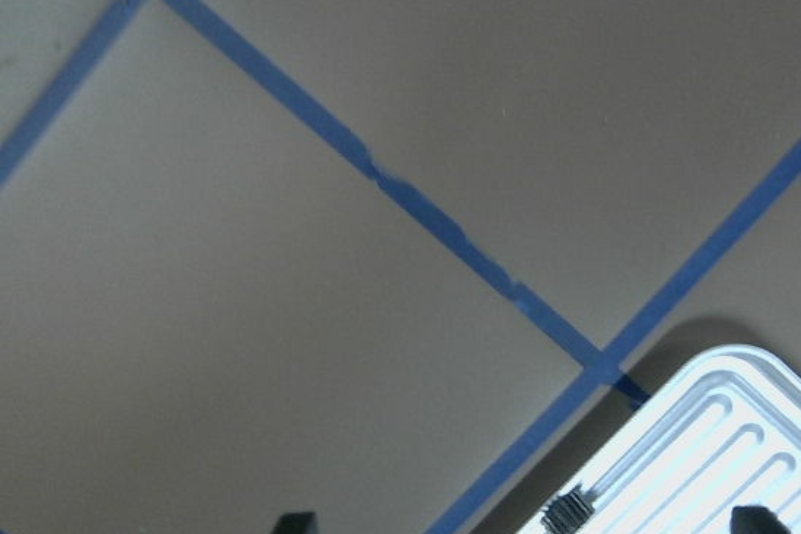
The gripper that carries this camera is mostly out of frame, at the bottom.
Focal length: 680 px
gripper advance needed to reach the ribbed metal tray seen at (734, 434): 112 millimeters.
